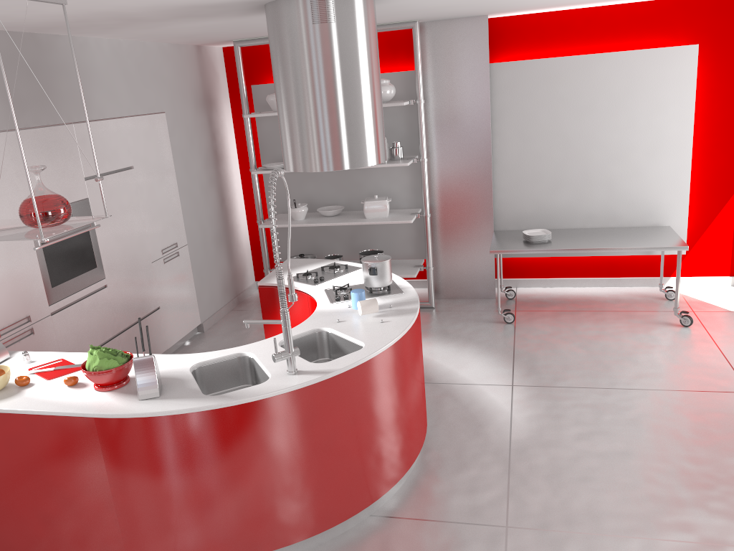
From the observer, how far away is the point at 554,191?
587cm

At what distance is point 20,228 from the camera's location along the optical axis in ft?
9.34

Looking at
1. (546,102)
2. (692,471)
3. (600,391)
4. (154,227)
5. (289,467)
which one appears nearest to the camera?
(289,467)

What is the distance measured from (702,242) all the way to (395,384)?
13.7 feet

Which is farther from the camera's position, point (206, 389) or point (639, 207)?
point (639, 207)

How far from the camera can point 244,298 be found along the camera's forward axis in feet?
22.6

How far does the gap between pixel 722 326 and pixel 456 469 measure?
2925mm

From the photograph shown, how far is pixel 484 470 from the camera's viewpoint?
3556 millimetres

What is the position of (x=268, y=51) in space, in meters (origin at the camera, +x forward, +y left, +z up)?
(6.39, 0.99, 2.25)

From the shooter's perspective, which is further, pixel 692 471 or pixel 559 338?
pixel 559 338

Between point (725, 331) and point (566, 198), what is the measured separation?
5.69 feet

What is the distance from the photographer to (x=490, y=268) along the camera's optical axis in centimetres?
615

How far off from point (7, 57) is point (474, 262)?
4150 mm

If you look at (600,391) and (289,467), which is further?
(600,391)

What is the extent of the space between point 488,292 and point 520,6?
2594 mm

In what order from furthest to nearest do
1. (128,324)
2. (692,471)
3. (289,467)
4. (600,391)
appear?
1. (128,324)
2. (600,391)
3. (692,471)
4. (289,467)

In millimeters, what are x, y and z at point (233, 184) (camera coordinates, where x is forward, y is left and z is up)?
(6700, 1409, 963)

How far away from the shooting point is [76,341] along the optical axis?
4347 mm

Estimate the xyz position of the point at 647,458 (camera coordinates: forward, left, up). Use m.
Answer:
(3.53, -1.56, -1.02)

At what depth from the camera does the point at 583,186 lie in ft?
19.0

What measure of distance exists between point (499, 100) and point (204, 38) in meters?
2.63

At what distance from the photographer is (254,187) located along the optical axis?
6.18 metres

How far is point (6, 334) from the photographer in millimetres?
3762
